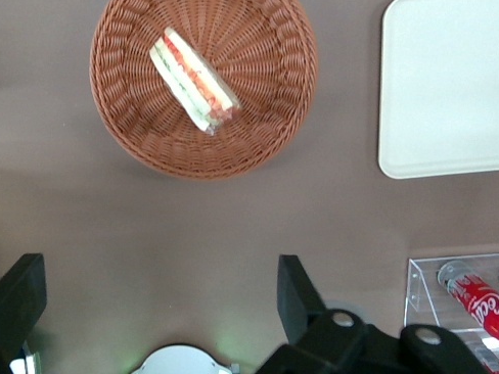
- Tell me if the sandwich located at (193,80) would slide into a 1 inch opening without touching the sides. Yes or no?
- no
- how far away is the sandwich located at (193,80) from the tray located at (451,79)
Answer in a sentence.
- Going straight from the tray located at (451,79) to the sandwich located at (193,80) covers 14.8 inches.
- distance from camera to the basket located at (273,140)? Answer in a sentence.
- From the viewpoint of this photo, the basket located at (273,140) is 21.1 inches away.
